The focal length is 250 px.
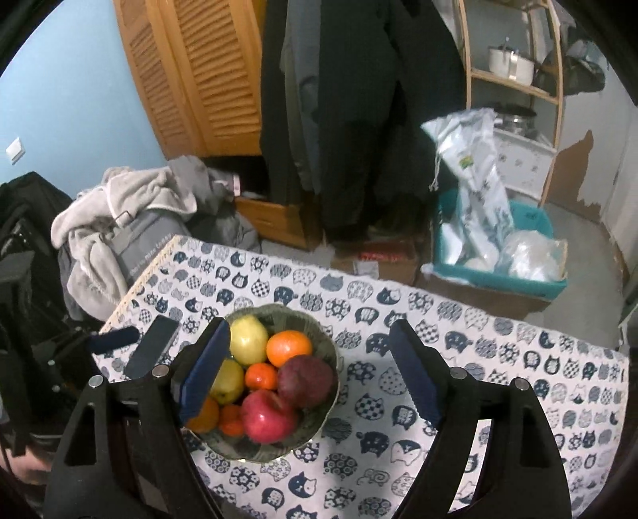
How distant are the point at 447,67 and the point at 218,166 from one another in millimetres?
928

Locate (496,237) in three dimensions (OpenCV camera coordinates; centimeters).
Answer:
(41.3, -4.6, 42.4)

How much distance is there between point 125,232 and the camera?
19.08 inches

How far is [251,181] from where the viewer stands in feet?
3.30

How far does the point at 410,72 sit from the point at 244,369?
0.62 m

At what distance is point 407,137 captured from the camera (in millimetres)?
460

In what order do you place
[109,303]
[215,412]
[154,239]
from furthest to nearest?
[154,239], [109,303], [215,412]

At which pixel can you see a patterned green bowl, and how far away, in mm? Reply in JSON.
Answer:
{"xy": [325, 343], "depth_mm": 320}

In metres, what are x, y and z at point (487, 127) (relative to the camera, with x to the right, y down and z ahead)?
(0.404, -0.294, 0.387)

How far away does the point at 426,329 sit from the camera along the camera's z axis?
1.067 ft

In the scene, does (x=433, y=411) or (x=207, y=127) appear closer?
(x=433, y=411)

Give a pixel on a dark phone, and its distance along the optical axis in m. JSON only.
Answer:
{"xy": [152, 351], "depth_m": 0.384}

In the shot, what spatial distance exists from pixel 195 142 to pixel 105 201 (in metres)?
0.48

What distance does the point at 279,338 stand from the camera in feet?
1.06

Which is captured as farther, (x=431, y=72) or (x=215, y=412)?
(x=431, y=72)

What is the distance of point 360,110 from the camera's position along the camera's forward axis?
1.338 feet

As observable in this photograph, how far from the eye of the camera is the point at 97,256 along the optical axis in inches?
16.59

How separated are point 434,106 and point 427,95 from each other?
0.096 feet

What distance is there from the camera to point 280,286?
44.2cm
